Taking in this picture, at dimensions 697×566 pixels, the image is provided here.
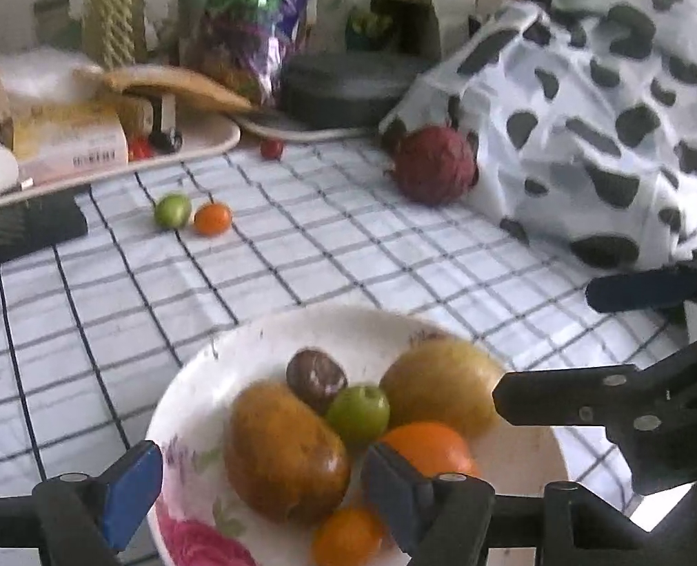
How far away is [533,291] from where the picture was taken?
403 mm

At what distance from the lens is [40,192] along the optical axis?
0.38m

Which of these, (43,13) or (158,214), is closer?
(158,214)

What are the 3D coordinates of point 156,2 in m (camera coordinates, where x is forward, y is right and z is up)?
(0.925, -0.379, 0.615)

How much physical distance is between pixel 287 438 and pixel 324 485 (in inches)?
1.00

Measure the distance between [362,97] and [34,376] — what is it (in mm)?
427

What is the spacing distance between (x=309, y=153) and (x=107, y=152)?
8.15 inches

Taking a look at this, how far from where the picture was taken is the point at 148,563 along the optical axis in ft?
0.61

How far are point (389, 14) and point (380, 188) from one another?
344 mm

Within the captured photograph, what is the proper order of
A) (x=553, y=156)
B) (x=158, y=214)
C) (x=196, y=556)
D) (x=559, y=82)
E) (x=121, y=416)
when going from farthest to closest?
1. (x=559, y=82)
2. (x=553, y=156)
3. (x=158, y=214)
4. (x=121, y=416)
5. (x=196, y=556)

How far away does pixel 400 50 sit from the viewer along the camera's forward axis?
0.72 metres

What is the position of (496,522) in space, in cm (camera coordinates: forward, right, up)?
(8.7, 3.0, -4.4)

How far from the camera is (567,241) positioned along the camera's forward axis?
0.45 m

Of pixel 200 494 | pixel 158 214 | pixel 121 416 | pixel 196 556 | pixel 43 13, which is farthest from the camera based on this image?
pixel 43 13

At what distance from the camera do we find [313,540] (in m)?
0.19

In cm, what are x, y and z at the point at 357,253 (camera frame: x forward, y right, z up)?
(39.9, 0.7, 2.3)

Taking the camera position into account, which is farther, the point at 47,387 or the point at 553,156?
the point at 553,156

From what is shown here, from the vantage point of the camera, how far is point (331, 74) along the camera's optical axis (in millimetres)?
530

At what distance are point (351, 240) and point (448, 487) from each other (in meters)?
0.32

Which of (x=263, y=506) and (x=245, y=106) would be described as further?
(x=245, y=106)

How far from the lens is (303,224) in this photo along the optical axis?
1.382ft

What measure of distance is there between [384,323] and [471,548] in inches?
8.86

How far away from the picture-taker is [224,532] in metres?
0.20
